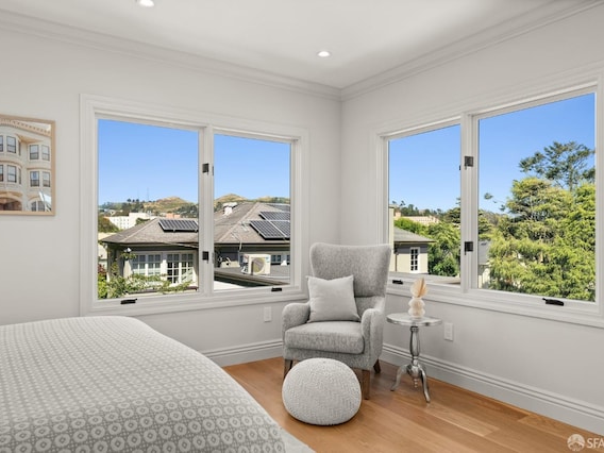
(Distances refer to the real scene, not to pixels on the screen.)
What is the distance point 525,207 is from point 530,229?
0.49 feet

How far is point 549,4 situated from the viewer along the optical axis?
2.74m

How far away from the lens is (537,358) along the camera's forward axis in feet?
9.47

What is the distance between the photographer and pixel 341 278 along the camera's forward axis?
371cm

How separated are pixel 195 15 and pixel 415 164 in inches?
84.9

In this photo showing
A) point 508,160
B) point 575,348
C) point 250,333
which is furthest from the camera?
point 250,333

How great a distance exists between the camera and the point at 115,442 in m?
1.11

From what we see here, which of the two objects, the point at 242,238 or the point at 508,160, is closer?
the point at 508,160

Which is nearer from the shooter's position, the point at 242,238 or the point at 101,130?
the point at 101,130

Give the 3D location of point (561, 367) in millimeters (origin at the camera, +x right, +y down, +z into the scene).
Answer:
(1591, 862, 2769)

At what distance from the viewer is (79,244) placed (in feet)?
10.4

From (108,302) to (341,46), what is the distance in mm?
2609

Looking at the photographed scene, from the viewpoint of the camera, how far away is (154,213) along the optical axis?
3.66m

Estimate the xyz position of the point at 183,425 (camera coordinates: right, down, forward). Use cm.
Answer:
(-31, 53, 119)

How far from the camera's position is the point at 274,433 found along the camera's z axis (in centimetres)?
129

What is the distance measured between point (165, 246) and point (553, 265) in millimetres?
2857

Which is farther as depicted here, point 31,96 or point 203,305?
point 203,305

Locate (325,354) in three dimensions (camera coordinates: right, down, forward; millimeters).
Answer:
(167, 899, 3163)

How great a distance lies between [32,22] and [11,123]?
683 millimetres

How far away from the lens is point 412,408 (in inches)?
114

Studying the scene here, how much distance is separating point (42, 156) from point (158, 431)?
8.37 feet

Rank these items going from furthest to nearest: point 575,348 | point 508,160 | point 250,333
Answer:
point 250,333 → point 508,160 → point 575,348

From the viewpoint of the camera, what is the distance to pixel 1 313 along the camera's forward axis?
2.89 m
